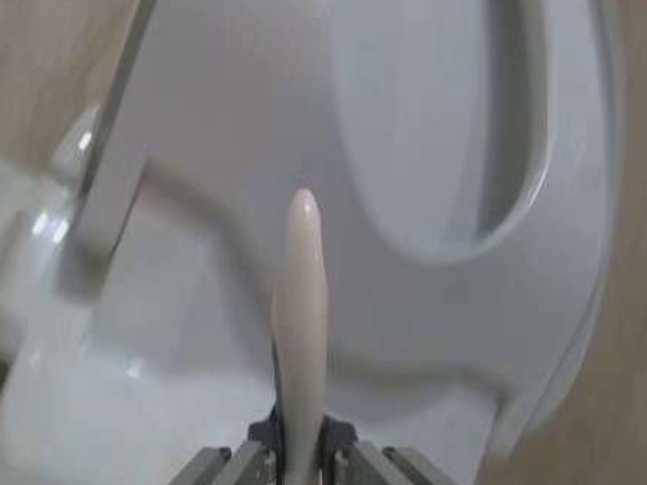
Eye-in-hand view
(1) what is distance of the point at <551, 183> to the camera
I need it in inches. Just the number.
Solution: 15.9
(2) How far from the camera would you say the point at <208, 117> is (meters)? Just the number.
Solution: 0.281
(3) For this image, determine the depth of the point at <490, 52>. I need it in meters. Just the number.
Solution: 0.461
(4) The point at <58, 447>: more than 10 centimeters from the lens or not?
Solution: yes
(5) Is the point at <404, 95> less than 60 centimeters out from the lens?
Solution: yes
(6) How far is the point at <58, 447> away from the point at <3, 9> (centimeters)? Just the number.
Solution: 45.7
